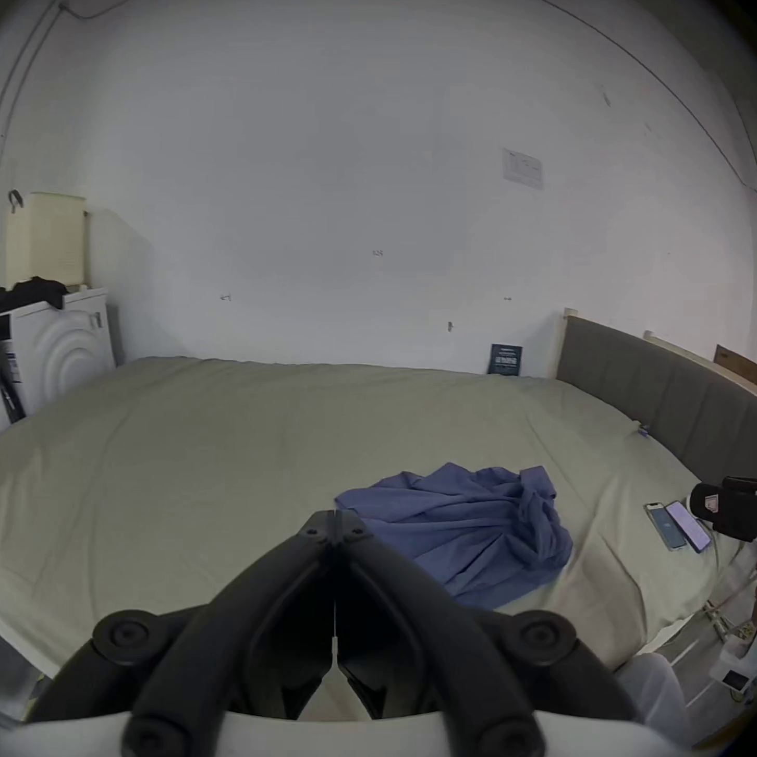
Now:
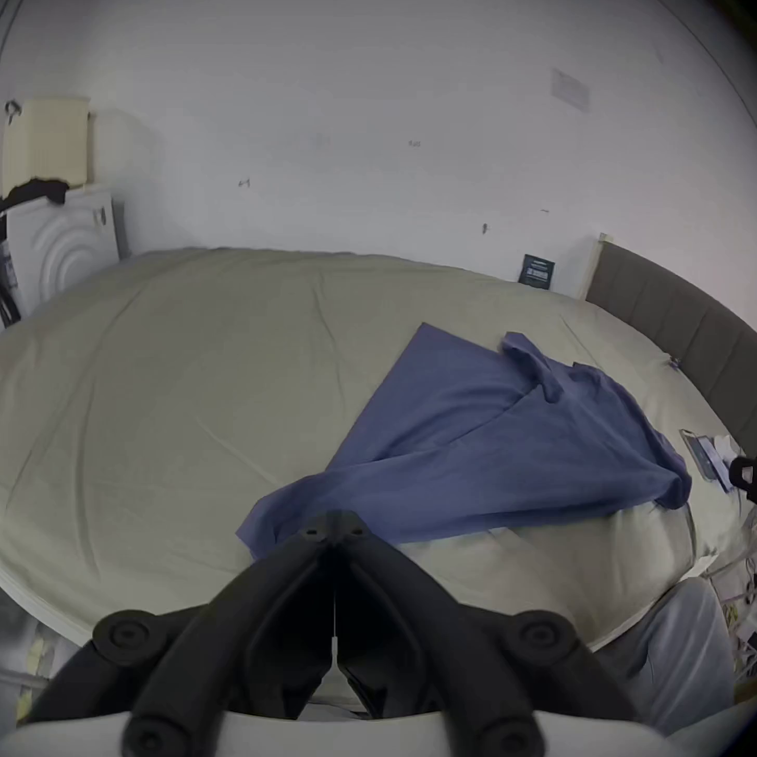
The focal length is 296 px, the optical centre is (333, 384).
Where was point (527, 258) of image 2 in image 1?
[495, 348]
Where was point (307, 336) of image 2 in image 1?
[276, 472]
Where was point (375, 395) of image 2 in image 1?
hidden
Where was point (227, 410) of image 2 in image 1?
[209, 543]
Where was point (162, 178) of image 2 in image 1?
[153, 286]
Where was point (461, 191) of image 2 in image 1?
[426, 293]
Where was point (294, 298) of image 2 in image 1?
[268, 428]
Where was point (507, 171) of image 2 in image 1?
[469, 266]
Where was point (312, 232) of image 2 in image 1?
[290, 344]
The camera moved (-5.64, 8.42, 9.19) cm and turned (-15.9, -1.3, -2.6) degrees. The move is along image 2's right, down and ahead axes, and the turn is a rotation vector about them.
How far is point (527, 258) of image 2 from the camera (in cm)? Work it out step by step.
Same point in image 1: (495, 348)
Lens distortion: too large to triangulate
Estimated depth ≈ 104.7 cm
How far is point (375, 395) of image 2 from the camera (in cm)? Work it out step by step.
Same point in image 1: hidden, so can't triangulate
Estimated depth ≈ 36.1 cm
